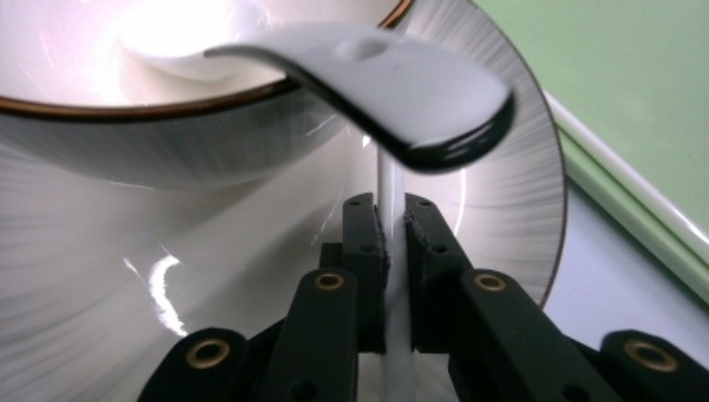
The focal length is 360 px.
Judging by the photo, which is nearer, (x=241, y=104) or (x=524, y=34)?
(x=241, y=104)

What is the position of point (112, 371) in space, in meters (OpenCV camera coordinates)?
(-0.063, 0.044, 0.094)

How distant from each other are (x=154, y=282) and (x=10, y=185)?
0.048 metres

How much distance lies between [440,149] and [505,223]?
9.3 cm

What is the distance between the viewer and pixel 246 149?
0.068 metres

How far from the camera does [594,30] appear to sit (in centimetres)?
18.5

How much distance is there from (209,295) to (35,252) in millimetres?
47

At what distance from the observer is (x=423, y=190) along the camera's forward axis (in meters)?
0.133

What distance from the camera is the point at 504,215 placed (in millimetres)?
120

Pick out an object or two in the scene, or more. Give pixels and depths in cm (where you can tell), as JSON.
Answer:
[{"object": "plate", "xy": [502, 168], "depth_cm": 12.7}, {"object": "spoon", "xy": [393, 92], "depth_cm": 4.1}, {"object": "white chopstick", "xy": [388, 180]}]

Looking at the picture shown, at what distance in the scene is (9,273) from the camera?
92 millimetres

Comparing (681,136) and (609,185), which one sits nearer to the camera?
(609,185)

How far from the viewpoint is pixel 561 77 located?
17.0 cm

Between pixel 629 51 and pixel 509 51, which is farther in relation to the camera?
pixel 629 51

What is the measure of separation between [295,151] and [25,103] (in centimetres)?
4.4

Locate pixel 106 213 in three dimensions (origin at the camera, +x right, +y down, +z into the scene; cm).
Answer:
(-7.7, 0.4, 11.2)

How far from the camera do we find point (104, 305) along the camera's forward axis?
101 mm

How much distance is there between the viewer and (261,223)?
12.1 centimetres
